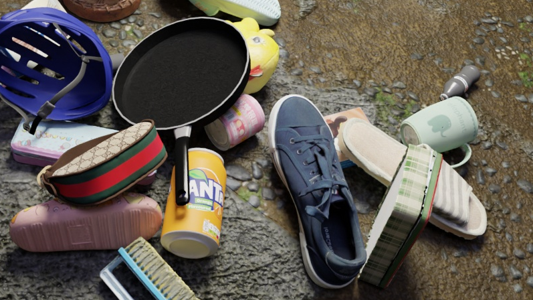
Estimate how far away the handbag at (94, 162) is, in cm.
81.5
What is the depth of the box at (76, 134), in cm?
90.9
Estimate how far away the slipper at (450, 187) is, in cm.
94.9
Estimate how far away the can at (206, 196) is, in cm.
86.1
